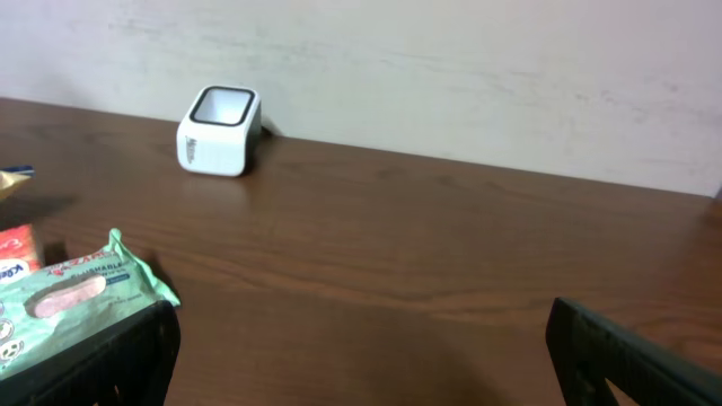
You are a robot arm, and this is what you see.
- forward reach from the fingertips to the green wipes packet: 12.1 centimetres
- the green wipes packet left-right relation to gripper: left
